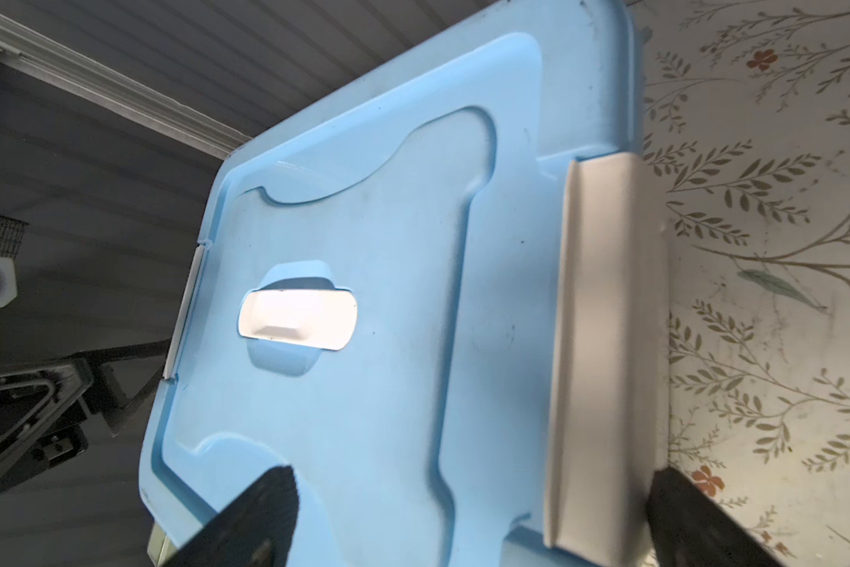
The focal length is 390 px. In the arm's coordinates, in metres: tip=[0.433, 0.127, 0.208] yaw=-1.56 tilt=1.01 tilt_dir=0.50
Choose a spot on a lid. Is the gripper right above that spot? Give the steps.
Lid: pixel (394, 201)
Where the gripper would land: (505, 482)
Gap right in the picture: about -0.047 m
Gap up in the picture: about 0.096 m
Picture right, in the arm's axes = (cos(yaw), sin(yaw)) = (cos(-1.56), sin(-1.56)) = (0.011, -1.000)
Picture up, in the arm's axes = (-sin(yaw), cos(yaw)) = (1.000, 0.011)
Move = gap right * picture right + gap up * picture up = -0.047 * (0.011, -1.000) + 0.096 * (1.000, 0.011) = (0.095, 0.048) m
Goal = tip + move = (0.433, 0.127) + (0.095, 0.048) = (0.528, 0.175) m
Distance to move = sqrt(0.095^2 + 0.048^2) = 0.106 m
Lined up (within 0.02 m)? 0.106 >= 0.02, so no
